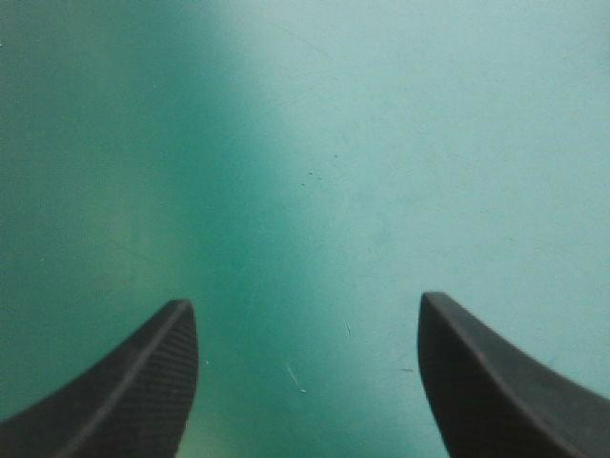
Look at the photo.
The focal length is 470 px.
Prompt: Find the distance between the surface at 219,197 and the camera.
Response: 43.2 centimeters.

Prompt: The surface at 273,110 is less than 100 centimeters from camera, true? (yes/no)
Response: Yes.

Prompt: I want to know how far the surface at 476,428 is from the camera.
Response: 8.5 centimeters.

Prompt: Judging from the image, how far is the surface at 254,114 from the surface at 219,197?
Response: 9.6 centimeters.

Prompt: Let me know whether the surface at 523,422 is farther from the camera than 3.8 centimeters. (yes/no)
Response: Yes.

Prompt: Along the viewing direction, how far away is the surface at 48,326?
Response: 40.0 centimeters.

